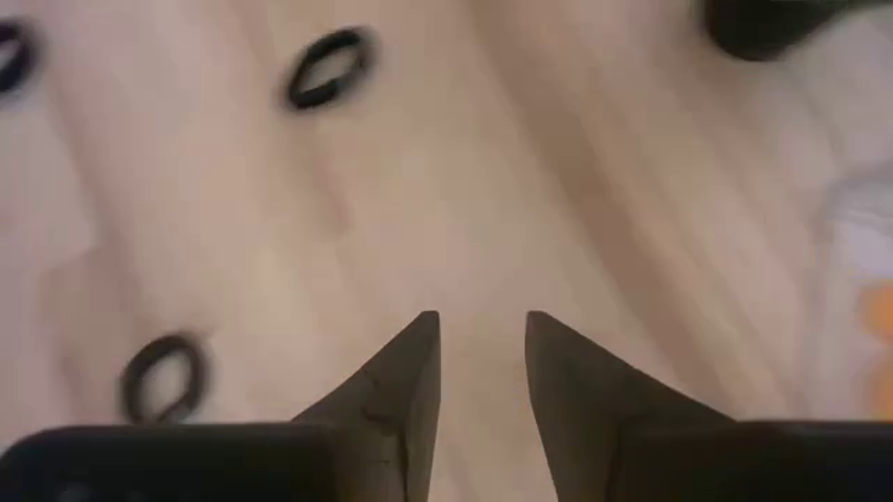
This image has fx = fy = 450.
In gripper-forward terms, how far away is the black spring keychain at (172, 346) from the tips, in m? That'd be 0.122 m.
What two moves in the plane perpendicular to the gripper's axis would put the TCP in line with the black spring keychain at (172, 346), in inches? Move the gripper 6.4 in left and 3.2 in down.
